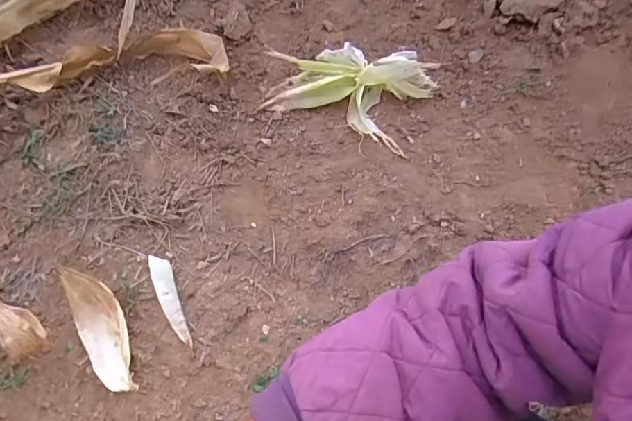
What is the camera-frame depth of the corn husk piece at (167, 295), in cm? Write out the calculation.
Edges: (157, 256), (180, 340)
Actual span parallel to the image plane ≈ 14.0 cm
Apparent span = sqrt((180 - 157)^2 + (340 - 256)^2) = 87 px
Focal length ≈ 460 px
Depth = focal length * actual span / apparent span = 460 * 14.0 / 87 = 74.0 cm
